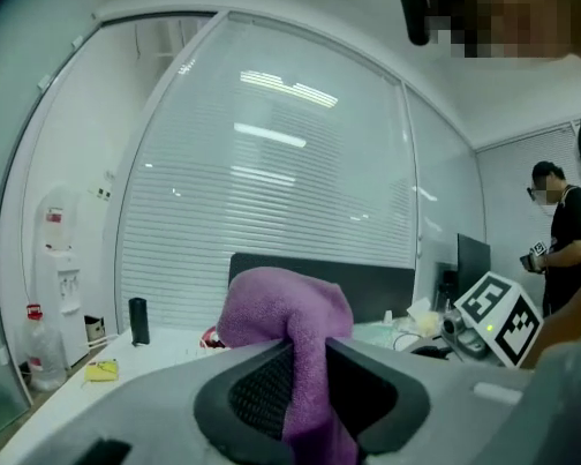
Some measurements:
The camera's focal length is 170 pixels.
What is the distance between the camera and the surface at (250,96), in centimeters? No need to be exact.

From the viewpoint of this photo, the surface at (250,96) is 62 centimeters away.

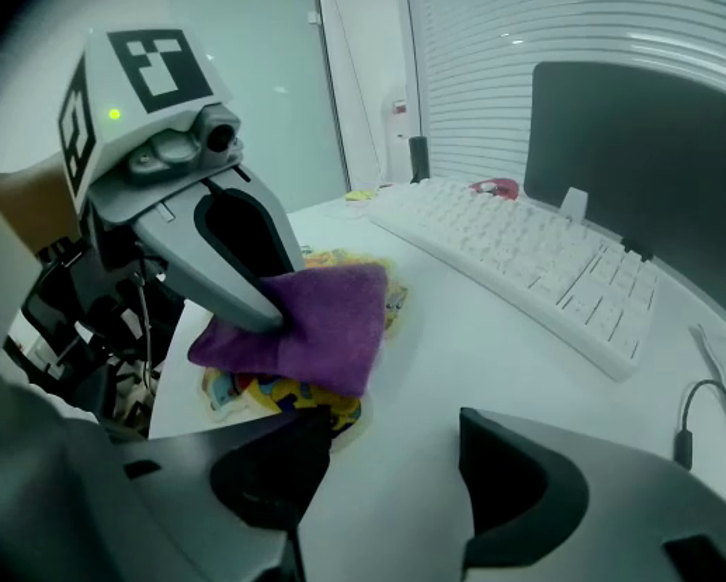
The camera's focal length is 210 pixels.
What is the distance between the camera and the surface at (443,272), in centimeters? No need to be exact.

From the viewpoint of this photo, the surface at (443,272) is 20 centimeters away.

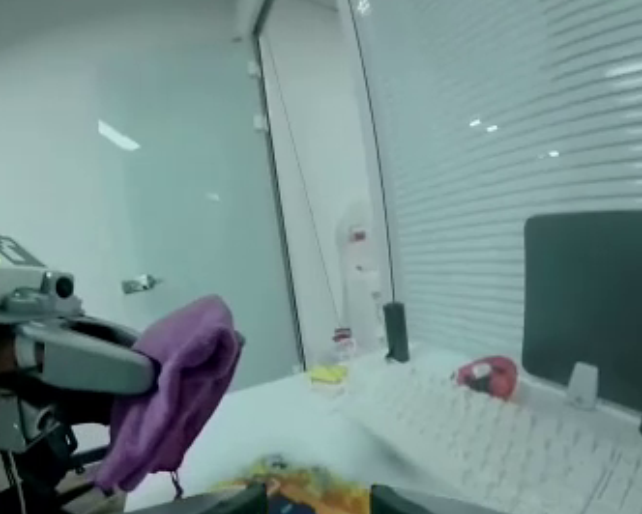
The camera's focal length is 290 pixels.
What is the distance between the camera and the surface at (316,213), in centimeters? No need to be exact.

From the viewpoint of this photo, the surface at (316,213) is 203 centimeters away.

